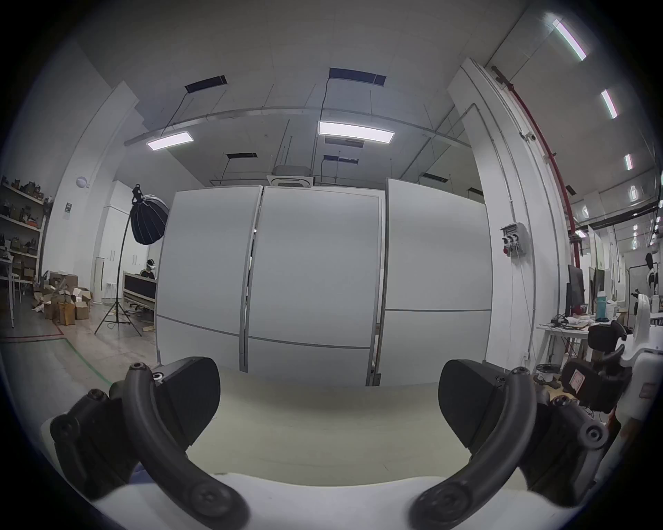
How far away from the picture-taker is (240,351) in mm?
1332

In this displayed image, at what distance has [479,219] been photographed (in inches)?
62.53

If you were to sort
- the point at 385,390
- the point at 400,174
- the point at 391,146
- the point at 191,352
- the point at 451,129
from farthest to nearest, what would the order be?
the point at 400,174, the point at 391,146, the point at 451,129, the point at 191,352, the point at 385,390

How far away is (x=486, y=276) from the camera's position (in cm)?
151.5

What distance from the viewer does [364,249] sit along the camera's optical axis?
1486 millimetres

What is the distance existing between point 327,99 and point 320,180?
409.4 cm

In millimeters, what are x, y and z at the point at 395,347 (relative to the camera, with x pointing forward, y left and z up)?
(1384, -499, -638)

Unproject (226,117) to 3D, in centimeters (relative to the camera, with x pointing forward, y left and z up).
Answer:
(303.6, 226.3, 320.2)

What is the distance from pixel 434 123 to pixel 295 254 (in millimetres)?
5343

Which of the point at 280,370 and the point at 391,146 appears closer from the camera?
the point at 280,370

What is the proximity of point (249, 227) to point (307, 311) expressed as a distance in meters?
0.801

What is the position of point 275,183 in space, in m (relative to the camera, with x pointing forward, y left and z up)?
(4.257, 1.318, 1.960)

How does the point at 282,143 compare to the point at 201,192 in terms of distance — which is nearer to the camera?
the point at 201,192

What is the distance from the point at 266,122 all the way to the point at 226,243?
516.2cm

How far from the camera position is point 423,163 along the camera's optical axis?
17.369 feet

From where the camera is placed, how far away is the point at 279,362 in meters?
1.351

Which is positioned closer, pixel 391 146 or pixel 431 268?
pixel 431 268

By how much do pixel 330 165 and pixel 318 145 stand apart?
114.0 cm

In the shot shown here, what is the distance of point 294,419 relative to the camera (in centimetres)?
62.7

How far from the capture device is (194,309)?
53.20 inches

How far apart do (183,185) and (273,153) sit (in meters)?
4.496

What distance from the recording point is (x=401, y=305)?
4.692 feet

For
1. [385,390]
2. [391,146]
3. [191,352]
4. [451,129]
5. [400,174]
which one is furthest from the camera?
[400,174]
